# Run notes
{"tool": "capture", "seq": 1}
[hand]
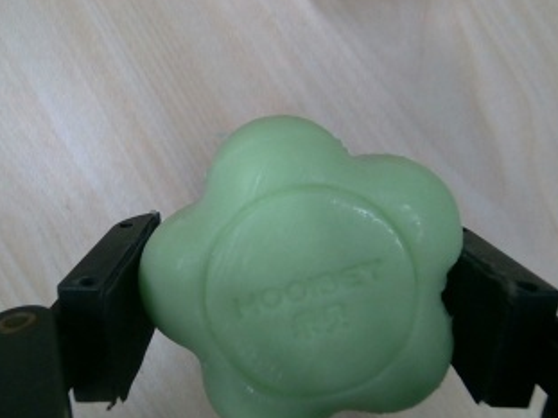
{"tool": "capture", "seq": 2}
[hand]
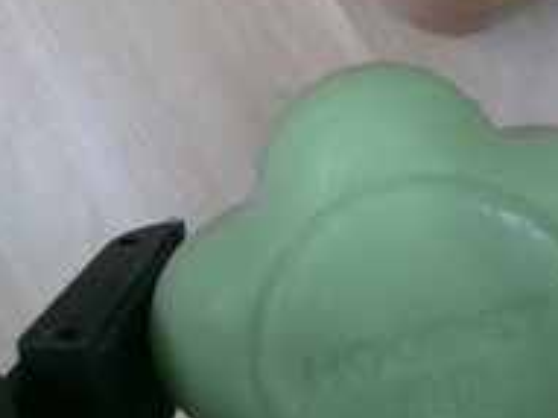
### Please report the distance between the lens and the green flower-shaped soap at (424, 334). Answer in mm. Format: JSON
{"answer_mm": 67}

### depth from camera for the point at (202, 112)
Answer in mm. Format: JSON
{"answer_mm": 163}

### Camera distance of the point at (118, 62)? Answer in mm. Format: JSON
{"answer_mm": 165}

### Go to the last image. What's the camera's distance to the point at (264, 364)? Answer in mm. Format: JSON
{"answer_mm": 69}

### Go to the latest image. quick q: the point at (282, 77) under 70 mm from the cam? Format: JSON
{"answer": false}

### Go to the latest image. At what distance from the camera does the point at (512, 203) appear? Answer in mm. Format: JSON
{"answer_mm": 65}

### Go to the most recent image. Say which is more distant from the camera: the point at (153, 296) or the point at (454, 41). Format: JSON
{"answer": "point at (454, 41)"}

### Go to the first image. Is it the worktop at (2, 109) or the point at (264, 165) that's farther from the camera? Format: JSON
{"answer": "worktop at (2, 109)"}

